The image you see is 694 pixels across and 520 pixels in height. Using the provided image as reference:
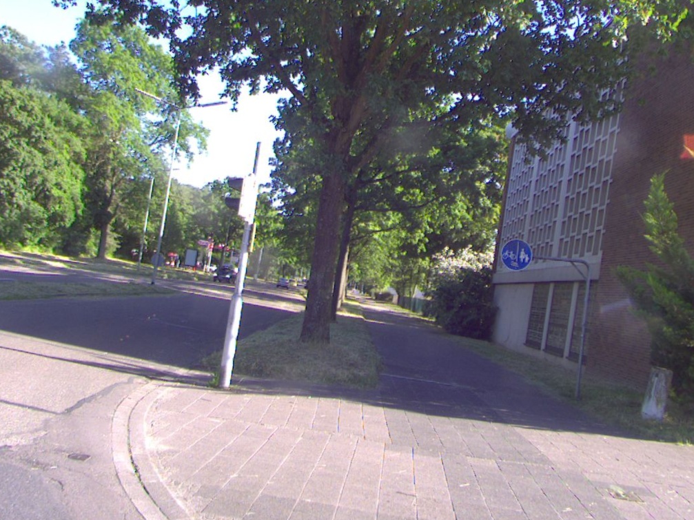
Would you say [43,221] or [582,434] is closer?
[582,434]

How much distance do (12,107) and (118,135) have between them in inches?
456

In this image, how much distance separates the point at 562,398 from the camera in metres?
13.5

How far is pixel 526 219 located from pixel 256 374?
2036 centimetres

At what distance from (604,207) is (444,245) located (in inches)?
1214

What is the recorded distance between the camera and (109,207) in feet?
216

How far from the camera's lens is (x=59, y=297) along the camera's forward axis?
1950cm

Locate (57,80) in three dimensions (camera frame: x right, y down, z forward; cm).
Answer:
(-3024, -1793, 7086)

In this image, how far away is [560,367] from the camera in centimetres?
2083

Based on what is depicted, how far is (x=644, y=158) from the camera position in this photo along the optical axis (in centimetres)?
1694

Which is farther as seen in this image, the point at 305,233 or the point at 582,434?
the point at 305,233

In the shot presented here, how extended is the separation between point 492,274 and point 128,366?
84.0ft

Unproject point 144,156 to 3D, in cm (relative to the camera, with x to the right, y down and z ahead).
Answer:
(-1915, -945, 6410)

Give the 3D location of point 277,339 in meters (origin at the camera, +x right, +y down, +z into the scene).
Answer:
(-1.64, 1.80, 15.85)

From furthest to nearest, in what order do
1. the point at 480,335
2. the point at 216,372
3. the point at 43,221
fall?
the point at 43,221, the point at 480,335, the point at 216,372

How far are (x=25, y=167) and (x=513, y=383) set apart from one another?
148ft

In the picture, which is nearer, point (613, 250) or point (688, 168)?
point (688, 168)

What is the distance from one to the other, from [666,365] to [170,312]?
49.4ft

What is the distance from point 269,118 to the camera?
13.8m

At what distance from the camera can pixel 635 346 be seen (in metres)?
15.7

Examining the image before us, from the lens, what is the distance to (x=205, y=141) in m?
68.1

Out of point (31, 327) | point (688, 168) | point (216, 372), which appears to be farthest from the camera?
point (688, 168)

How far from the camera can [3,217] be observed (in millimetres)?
50068
